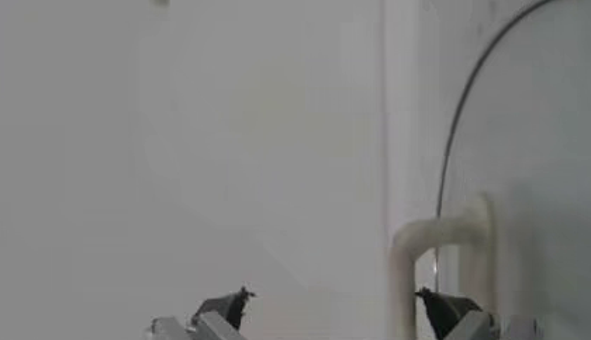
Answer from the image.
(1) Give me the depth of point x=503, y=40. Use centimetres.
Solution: 25.6 cm
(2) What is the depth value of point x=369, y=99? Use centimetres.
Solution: 57.2 cm
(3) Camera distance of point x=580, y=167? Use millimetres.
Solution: 189 mm
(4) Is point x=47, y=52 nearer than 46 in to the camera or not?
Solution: yes
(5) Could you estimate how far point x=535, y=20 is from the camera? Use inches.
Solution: 8.7 in
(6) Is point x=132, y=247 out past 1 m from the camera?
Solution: no
